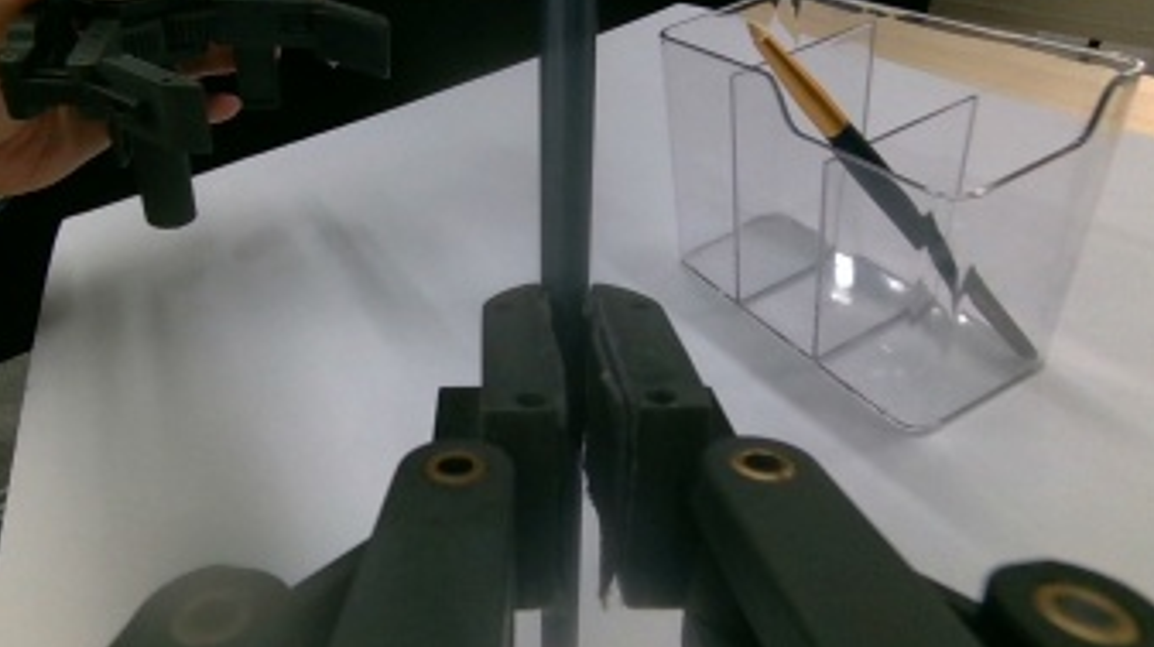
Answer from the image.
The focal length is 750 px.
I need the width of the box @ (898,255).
128 mm
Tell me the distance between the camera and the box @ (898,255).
199 mm
